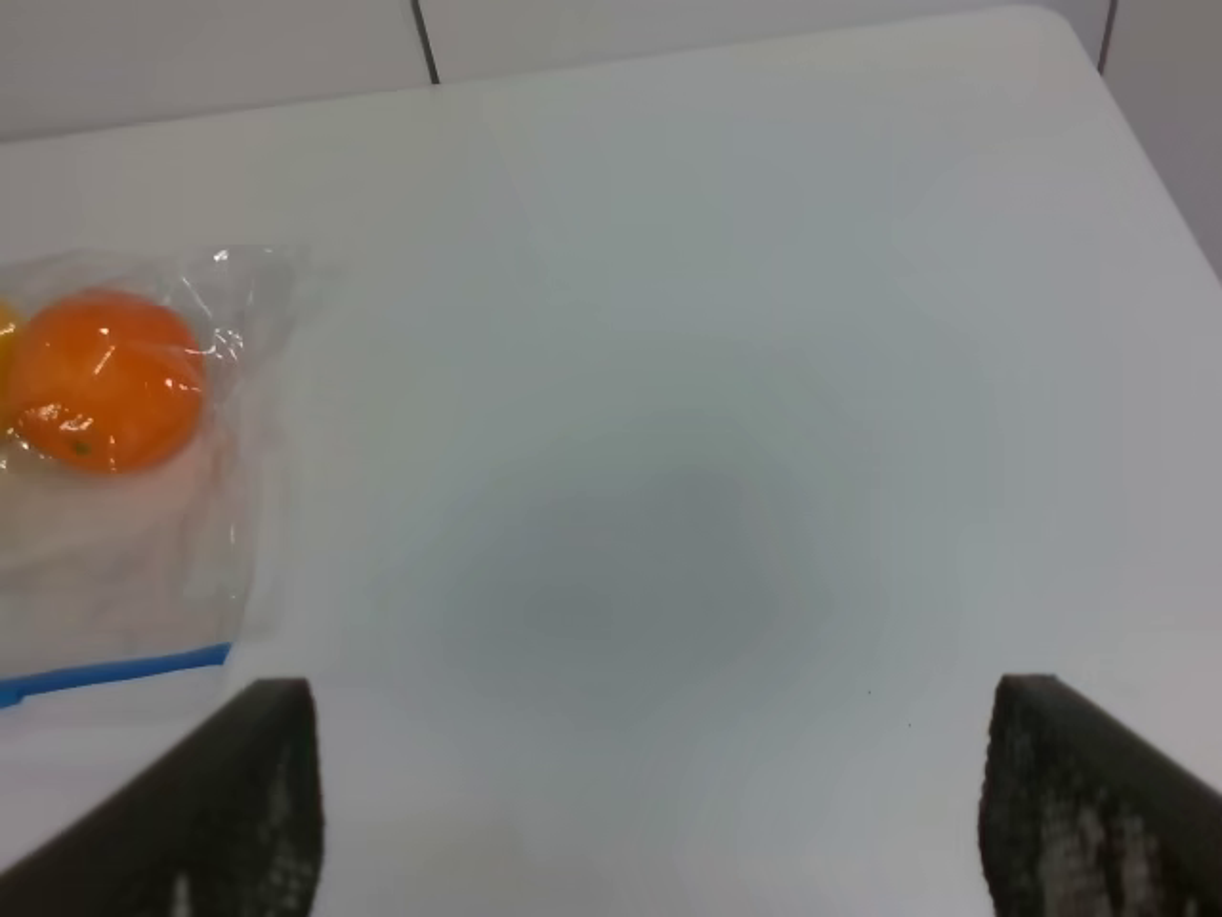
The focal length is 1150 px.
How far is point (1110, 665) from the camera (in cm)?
39.4
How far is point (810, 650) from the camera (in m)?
0.409
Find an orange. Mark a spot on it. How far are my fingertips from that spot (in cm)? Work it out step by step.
Where the fingertips would meet: at (651, 761), depth: about 12.0 cm
Orange: at (104, 377), depth: about 46.0 cm
Ahead = object depth - fingertip depth = 46.0 - 12.0 = 34.0 cm
Right of the fingertips: about -20.4 cm
Down from the fingertips: about -6.6 cm
Distance = sqrt(ahead^2 + right^2 + down^2) = sqrt(34.0^2 + (-20.4)^2 + (-6.6)^2) = 40.2 cm
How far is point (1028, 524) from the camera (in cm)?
43.2
